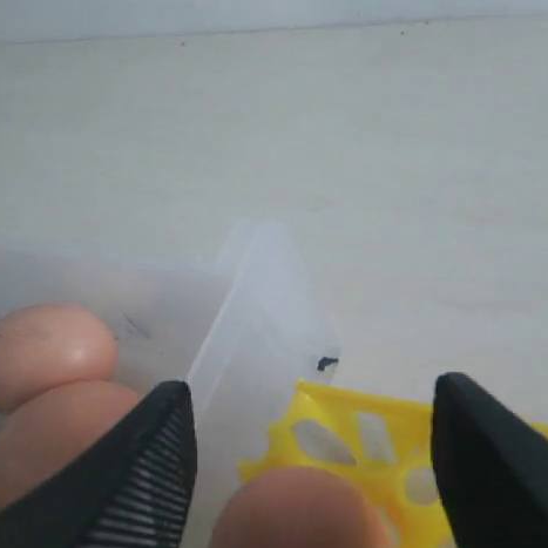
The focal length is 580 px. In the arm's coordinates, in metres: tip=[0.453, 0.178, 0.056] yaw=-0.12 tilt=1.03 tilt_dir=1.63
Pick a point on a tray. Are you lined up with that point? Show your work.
Tray: at (336, 430)
Spot straight below the gripper: (375, 520)
Gap right in the picture ≈ -0.009 m
Gap up in the picture ≈ 0.024 m
Picture right, in the arm's axes = (cos(yaw), sin(yaw)) = (cos(-0.12), sin(-0.12)) = (0.993, -0.120)
Picture up, in the arm's axes = (-sin(yaw), cos(yaw)) = (0.120, 0.993)
Move = gap right · picture right + gap up · picture up = -0.009 · (0.993, -0.120) + 0.024 · (0.120, 0.993) = (-0.006, 0.025) m
Goal = tip + move = (0.453, 0.178) + (-0.006, 0.025) = (0.447, 0.203) m
Length of the move = √((-0.006)² + 0.025²) = 0.026 m
Lined up (within 0.02 m)? 0.026 ≥ 0.02, so no
